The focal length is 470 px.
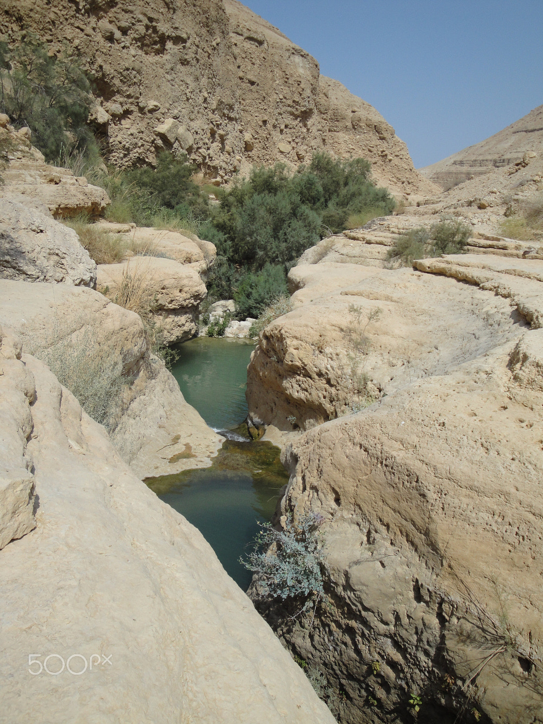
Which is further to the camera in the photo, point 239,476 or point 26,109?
point 26,109

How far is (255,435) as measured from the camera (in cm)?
595

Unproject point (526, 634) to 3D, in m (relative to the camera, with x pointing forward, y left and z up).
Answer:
(1.90, -1.02, -1.09)

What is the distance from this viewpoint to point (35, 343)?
3.69 metres

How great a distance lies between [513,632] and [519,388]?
122cm

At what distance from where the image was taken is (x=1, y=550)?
1.36m

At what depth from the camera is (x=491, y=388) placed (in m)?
2.66

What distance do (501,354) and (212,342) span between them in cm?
877

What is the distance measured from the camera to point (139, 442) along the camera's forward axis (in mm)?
4902

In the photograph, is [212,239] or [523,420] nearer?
[523,420]

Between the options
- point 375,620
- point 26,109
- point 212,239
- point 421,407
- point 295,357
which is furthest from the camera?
point 212,239

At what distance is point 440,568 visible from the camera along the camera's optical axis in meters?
2.17

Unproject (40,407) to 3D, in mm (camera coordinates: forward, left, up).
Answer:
(2170, 1059, -208)

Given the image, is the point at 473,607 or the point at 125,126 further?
the point at 125,126

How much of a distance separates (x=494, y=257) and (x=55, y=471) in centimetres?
604

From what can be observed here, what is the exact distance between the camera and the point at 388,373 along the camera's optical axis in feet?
14.0

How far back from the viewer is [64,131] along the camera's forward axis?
11359 mm

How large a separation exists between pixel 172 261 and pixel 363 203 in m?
10.7

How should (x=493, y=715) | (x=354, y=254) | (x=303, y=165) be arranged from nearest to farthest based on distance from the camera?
(x=493, y=715), (x=354, y=254), (x=303, y=165)

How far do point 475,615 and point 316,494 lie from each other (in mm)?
1085

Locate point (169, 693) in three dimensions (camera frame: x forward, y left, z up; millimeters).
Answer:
(1230, 266, -861)

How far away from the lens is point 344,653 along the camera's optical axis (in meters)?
2.42

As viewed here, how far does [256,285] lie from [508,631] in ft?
38.5
